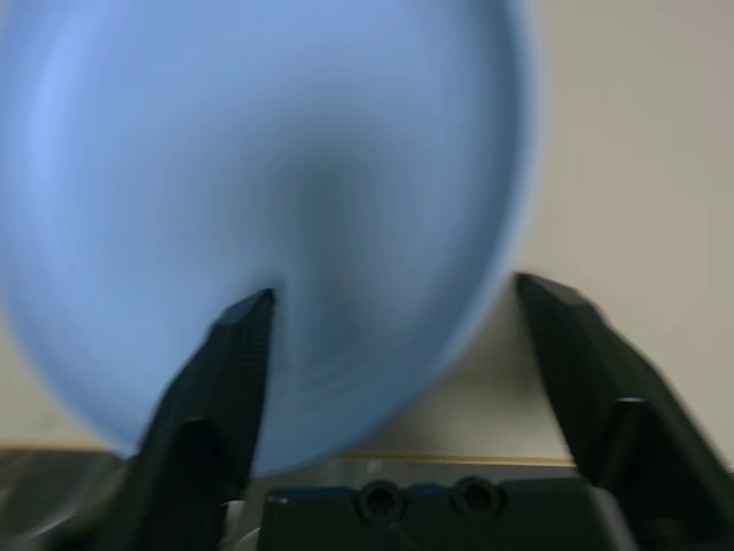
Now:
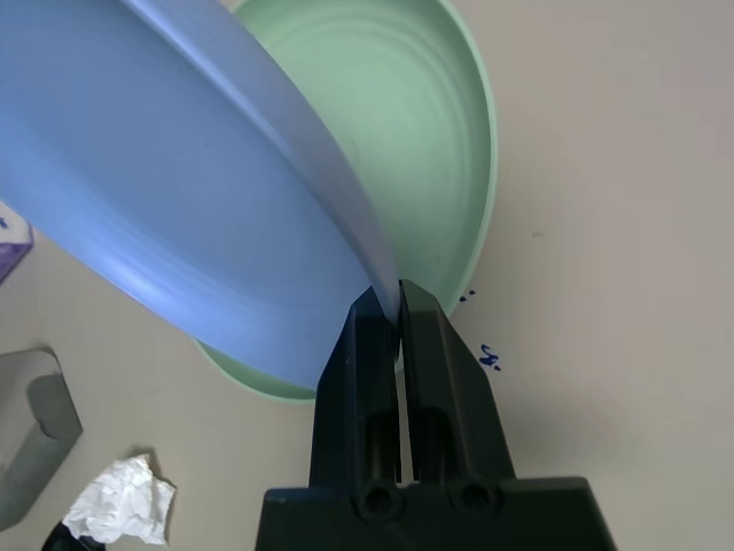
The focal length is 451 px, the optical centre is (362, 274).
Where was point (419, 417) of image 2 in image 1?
on the gripper
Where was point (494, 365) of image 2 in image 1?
out of view
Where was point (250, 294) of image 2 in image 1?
out of view
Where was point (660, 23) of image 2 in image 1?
out of view
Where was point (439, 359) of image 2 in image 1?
on the gripper
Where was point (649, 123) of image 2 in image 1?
out of view
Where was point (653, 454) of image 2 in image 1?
out of view
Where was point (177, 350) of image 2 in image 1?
out of view
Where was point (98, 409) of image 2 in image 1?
out of view
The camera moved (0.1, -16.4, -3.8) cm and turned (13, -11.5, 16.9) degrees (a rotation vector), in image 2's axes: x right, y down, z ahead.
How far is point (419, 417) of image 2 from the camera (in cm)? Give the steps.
Same point in image 1: it moves with the camera, so can't triangulate
Depth ≈ 8.5 cm
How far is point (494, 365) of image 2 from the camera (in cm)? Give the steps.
Same point in image 1: out of view, so can't triangulate
Depth ≈ 17.2 cm
